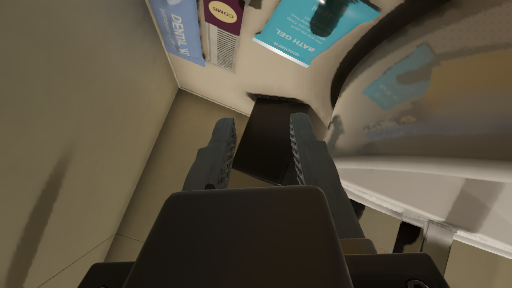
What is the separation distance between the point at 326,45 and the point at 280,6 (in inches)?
1.65

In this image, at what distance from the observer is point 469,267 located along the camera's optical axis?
51.4 cm

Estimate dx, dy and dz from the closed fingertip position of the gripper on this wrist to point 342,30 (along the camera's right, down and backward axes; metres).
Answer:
(0.049, -0.059, 0.007)

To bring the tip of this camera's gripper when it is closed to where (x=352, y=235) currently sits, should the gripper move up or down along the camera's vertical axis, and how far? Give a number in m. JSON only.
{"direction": "down", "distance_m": 0.038}

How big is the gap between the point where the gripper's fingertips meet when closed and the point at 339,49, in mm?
82

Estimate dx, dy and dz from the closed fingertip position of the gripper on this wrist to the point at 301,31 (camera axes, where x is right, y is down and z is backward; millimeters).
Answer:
(26, -65, -8)

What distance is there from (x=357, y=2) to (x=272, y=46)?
0.273 ft

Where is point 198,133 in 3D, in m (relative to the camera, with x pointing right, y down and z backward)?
(-0.098, -0.018, -0.447)

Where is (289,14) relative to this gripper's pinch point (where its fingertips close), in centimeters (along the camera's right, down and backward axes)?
(1.7, -7.1, 0.4)

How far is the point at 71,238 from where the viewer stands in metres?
0.254

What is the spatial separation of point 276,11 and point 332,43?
0.142 ft

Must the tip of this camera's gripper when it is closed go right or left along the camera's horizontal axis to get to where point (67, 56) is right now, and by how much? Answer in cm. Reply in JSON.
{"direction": "left", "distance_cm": 11.3}

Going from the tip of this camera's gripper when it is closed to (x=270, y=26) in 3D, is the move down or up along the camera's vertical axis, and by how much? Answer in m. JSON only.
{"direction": "up", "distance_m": 0.072}

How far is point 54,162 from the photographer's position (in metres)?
0.178

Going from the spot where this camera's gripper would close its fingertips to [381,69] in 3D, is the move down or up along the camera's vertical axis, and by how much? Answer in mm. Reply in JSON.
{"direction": "up", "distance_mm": 32}

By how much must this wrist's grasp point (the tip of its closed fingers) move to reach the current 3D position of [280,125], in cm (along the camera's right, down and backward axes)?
(2.5, -1.2, -15.0)

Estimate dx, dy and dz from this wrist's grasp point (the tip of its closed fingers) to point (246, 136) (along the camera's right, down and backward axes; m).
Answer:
(-0.017, 0.001, -0.171)

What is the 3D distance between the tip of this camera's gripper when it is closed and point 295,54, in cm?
7.5

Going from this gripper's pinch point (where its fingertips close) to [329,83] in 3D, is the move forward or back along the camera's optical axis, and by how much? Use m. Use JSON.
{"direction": "forward", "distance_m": 0.074}

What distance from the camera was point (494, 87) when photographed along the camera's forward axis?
3.53 inches
